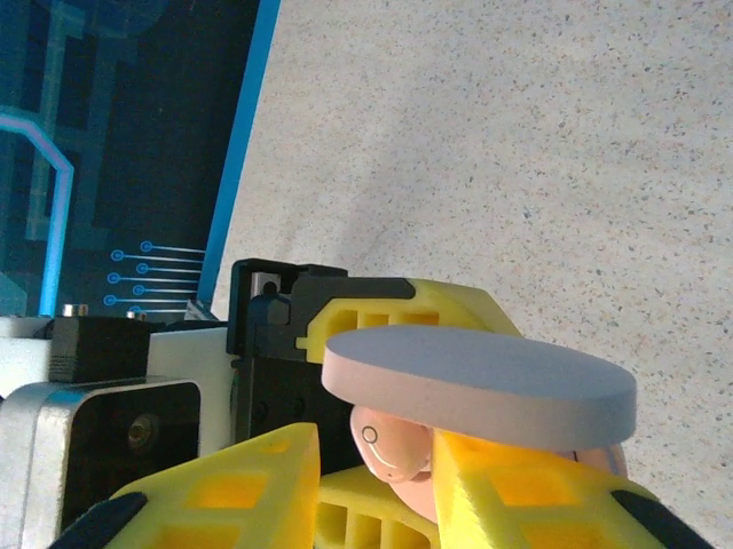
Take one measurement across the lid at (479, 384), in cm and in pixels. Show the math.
True size ≈ 5.3 cm
Opposite edges: (325, 356), (636, 413)
Size in the image = √((636 − 325)² + (413 − 356)²) = 316 px
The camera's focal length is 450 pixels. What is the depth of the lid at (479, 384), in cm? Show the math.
Distance from the camera = focal length × true size ÷ size in the image = 450 × 5.3 ÷ 316 = 7.5 cm
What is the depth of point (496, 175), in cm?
38.4
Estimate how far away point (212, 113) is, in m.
0.69
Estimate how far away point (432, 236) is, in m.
0.43
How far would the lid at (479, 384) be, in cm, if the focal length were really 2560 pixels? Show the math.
Distance from the camera = focal length × true size ÷ size in the image = 2560 × 5.3 ÷ 316 = 42.9 cm
